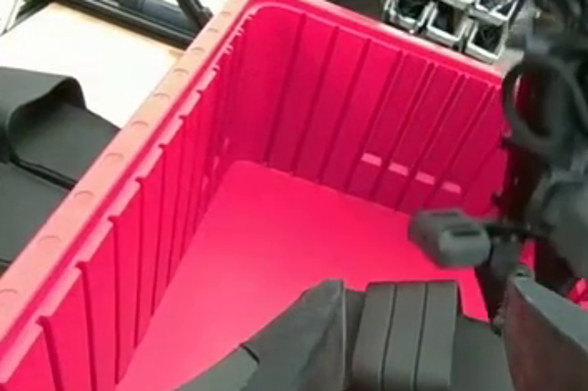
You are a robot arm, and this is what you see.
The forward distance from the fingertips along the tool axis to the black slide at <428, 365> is 23.7 cm.
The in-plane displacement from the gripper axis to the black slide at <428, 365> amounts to 3.2 cm right and 19.3 cm down.
